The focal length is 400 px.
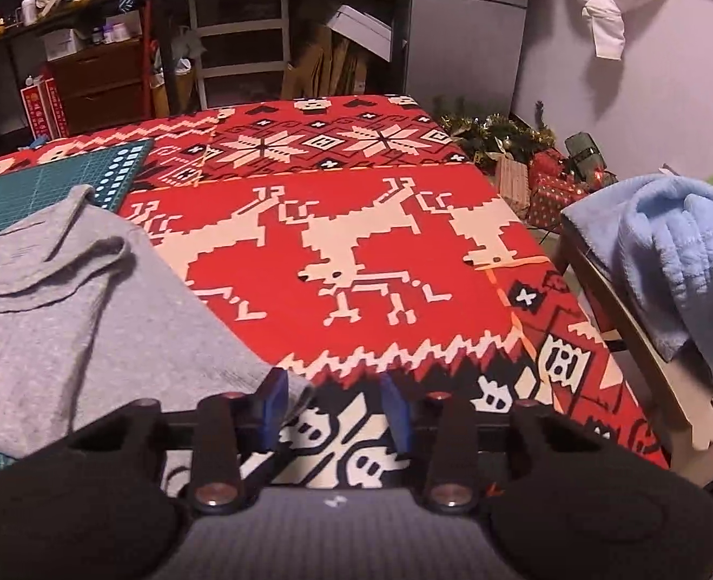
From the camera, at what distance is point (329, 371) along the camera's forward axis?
208mm

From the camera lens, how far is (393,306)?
0.24m

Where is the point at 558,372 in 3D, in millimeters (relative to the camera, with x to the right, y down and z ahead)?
(116, 48, 206)

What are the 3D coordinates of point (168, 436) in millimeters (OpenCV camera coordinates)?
(-43, 34, 82)

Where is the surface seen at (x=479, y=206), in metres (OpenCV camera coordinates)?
(0.103, -0.069, 0.321)

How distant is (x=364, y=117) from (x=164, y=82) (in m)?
1.40

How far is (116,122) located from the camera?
1.48 m

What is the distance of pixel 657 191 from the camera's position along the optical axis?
0.31m

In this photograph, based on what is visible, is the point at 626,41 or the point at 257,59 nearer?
the point at 626,41

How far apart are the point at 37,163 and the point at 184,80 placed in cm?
131.4

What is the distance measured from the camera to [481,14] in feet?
4.16

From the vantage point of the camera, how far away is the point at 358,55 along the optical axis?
56.57 inches

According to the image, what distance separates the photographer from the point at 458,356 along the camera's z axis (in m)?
0.22

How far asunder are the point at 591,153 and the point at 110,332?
1338 mm

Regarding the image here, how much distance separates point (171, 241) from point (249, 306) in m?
0.10

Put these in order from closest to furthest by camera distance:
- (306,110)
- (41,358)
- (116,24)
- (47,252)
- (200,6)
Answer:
(41,358) → (47,252) → (306,110) → (116,24) → (200,6)

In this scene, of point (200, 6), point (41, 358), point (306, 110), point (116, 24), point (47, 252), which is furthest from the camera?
point (200, 6)

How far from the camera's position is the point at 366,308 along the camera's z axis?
0.785ft

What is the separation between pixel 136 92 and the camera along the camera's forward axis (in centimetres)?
140.4

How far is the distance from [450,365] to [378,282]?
2.87 inches

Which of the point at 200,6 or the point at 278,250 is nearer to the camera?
the point at 278,250

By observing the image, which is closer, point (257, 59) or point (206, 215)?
point (206, 215)

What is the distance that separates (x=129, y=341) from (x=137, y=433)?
164 millimetres
